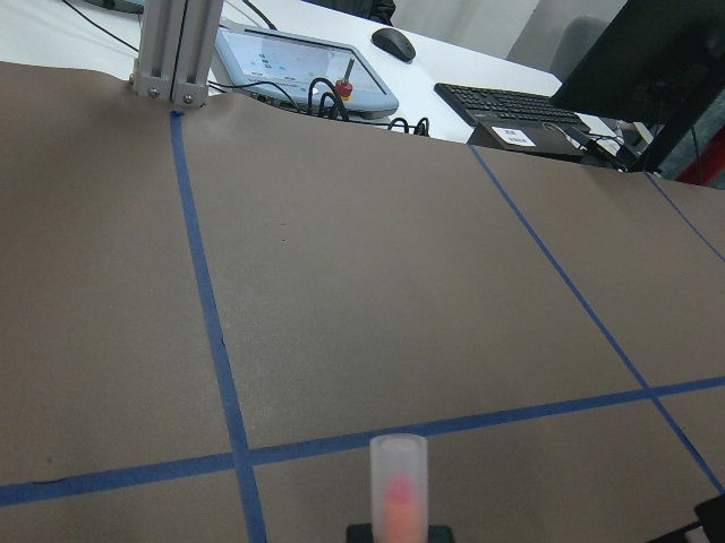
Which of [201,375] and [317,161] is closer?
[201,375]

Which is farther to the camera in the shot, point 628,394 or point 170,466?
point 628,394

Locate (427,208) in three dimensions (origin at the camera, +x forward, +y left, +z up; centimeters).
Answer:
(57.5, -7.1, 7.1)

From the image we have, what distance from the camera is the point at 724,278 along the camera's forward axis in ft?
2.475

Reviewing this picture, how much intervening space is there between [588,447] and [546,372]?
0.229 feet

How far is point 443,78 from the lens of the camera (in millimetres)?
1191

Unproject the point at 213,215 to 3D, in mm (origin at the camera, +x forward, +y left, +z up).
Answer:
(437, 124, 49)

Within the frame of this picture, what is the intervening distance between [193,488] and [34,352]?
0.122 m

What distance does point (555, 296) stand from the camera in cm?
55.2

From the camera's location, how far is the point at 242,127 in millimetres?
545

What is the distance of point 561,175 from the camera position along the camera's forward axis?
78.3cm

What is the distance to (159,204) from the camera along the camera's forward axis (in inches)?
16.64

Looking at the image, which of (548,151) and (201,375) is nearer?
(201,375)

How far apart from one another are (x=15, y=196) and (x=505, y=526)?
0.407 m

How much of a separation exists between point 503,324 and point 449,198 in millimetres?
184

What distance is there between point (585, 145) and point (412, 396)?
95.1 centimetres

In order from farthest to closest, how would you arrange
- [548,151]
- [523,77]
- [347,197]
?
[523,77], [548,151], [347,197]

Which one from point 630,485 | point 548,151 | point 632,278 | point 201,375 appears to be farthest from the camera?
point 548,151

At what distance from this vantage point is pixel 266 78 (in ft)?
2.653

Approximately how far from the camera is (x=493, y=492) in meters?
0.355

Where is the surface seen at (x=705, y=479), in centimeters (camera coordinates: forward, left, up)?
(44.5, -29.2, -17.5)

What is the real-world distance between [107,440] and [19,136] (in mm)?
274

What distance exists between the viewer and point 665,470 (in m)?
0.434
